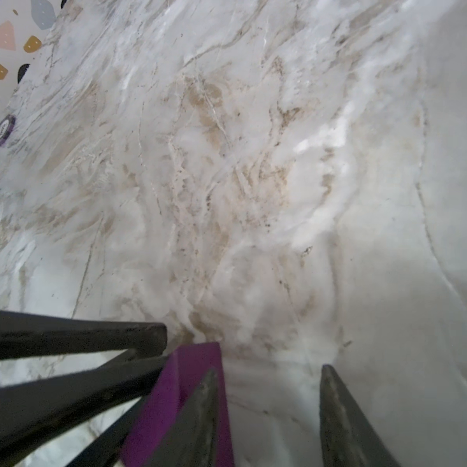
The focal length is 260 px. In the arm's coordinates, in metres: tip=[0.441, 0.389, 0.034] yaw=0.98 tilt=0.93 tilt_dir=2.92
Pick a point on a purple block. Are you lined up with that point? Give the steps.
Purple block: pixel (193, 359)
Going straight down, the gripper lands at: (283, 378)
Error right in the image ≈ -0.030 m
Error up in the image ≈ 0.007 m
Image right, in the arm's axes = (cos(yaw), sin(yaw)) = (cos(0.98), sin(0.98)) = (0.557, 0.830)
Image up, in the arm's axes = (-sin(yaw), cos(yaw)) = (-0.830, 0.557)
Move = error right × image right + error up × image up = -0.030 × (0.557, 0.830) + 0.007 × (-0.830, 0.557) = (-0.023, -0.021) m
New position = tip + move = (0.441, 0.389) + (-0.023, -0.021) = (0.418, 0.368) m
Length of the move = √((-0.023)² + (-0.021)²) = 0.031 m
Lined up (within 0.02 m)? 0.031 ≥ 0.02, so no
